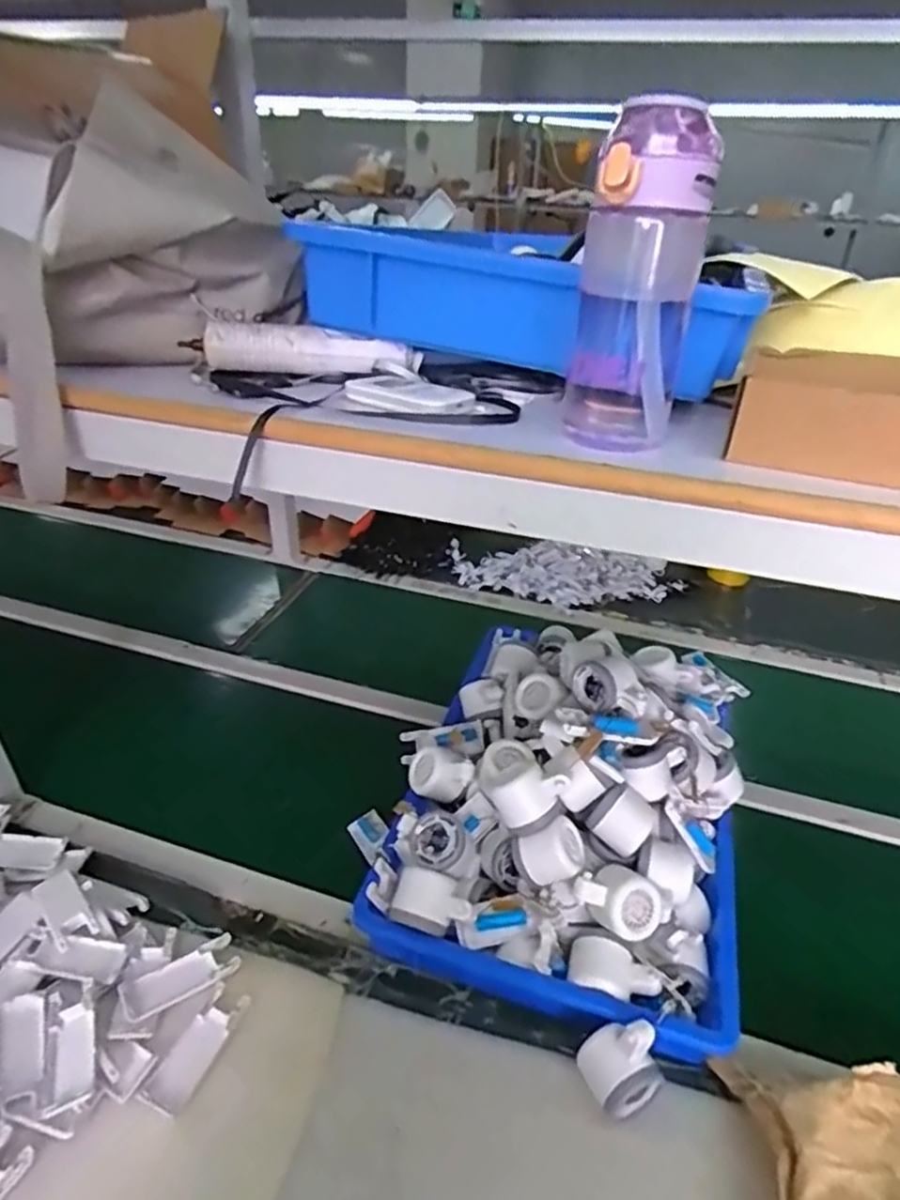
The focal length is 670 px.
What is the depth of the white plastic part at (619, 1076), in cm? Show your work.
Opposite edges: (619, 1023), (619, 1120)
Real size ~ 8.3 cm
Size in the image = 1120 - 1023 = 97 px
Depth = focal length * real size / size in the image = 670 * 8.3 / 97 = 57.3 cm
